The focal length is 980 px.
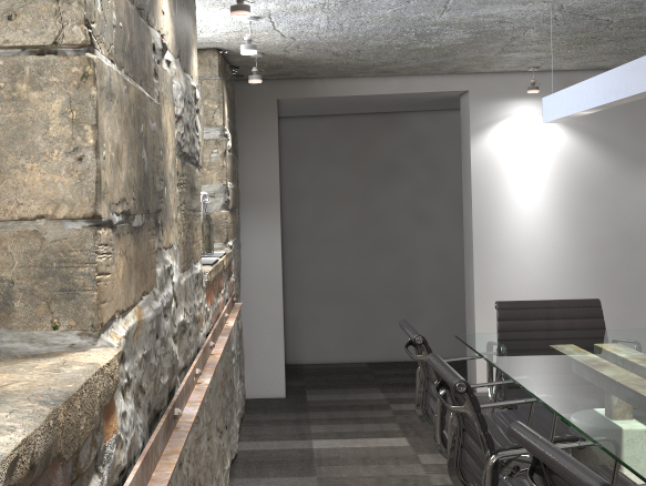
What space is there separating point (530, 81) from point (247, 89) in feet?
6.10

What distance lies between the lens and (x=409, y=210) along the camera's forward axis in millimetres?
8020

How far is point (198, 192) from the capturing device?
3483 mm

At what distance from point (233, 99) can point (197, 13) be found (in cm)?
205

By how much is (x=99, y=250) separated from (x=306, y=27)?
3276mm

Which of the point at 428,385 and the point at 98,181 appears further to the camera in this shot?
the point at 428,385

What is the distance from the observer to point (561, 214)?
6.70 metres

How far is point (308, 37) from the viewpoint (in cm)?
498

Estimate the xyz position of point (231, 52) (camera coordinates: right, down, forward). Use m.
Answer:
(-0.51, -1.05, 5.39)

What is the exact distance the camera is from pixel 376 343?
8.05 m

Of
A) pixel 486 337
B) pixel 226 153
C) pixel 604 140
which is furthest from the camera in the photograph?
pixel 604 140

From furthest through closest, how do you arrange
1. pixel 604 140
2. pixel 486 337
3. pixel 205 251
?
pixel 604 140, pixel 205 251, pixel 486 337

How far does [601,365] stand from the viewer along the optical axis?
3.50 metres

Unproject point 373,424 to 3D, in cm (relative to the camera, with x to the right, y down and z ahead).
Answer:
(30, 106, 582)

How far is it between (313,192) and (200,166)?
4.50 m

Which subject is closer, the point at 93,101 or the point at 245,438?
the point at 93,101

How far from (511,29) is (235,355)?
2.26 meters

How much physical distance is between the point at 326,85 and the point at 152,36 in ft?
14.1

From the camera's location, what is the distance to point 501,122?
21.8 ft

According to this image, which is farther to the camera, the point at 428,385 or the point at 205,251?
the point at 205,251

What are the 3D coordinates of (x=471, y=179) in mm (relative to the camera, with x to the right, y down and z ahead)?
(997, -430, 6662)

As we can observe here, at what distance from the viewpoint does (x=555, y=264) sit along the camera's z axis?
6.71 meters

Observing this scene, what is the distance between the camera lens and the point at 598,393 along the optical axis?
3.01m
